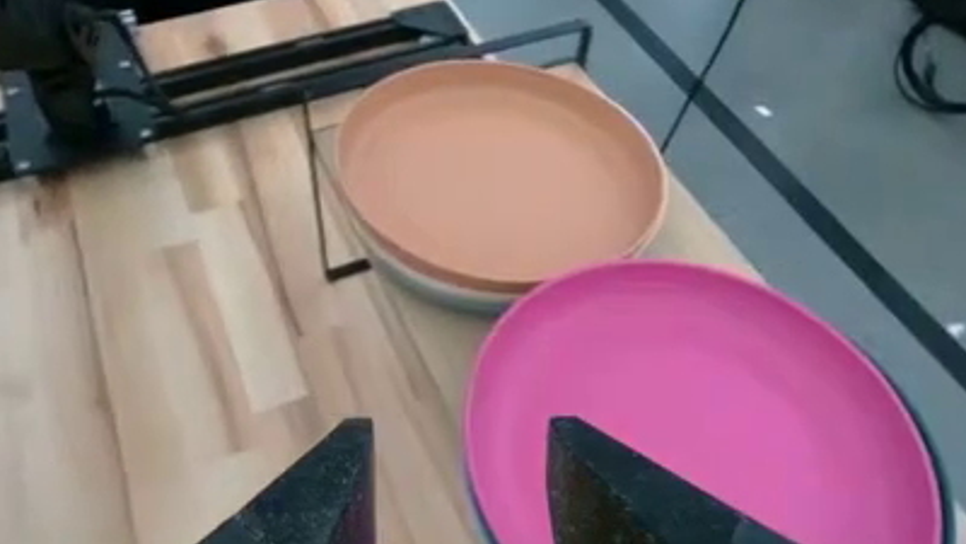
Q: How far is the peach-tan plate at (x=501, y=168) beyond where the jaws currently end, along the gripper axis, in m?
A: I'd say 0.389 m.
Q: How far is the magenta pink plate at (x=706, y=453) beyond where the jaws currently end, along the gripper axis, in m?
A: I'd say 0.205 m.
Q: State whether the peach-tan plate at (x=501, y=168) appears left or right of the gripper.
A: Should be right.
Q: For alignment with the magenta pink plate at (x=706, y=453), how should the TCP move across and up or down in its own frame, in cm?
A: Go 12.5 cm right and 12.5 cm down.
